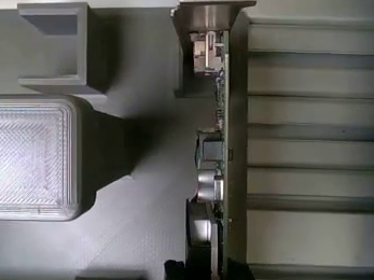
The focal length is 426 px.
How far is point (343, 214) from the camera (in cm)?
23.1
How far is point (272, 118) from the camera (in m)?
0.234
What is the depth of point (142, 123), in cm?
23.3
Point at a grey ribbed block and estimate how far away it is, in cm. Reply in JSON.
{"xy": [25, 158], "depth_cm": 9.4}
